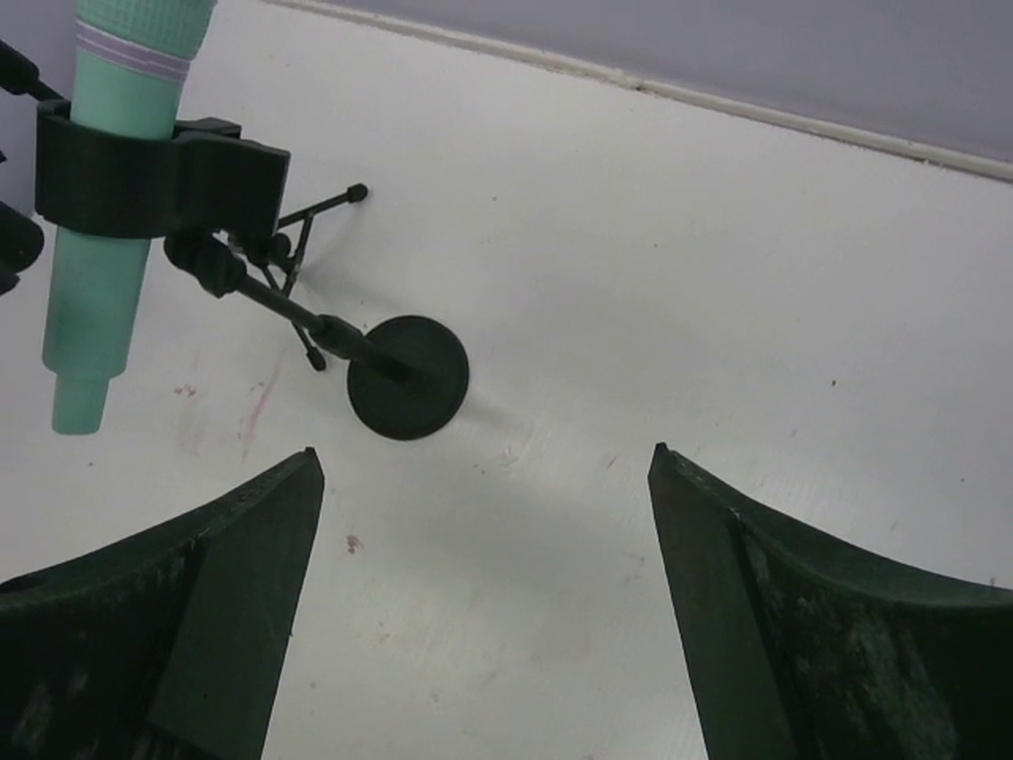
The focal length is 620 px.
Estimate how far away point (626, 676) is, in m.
0.46
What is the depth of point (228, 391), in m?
0.59
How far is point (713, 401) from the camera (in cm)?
48.4
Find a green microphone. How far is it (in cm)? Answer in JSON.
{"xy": [138, 46], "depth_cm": 21.5}
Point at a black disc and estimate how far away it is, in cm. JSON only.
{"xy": [413, 410], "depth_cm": 52.9}
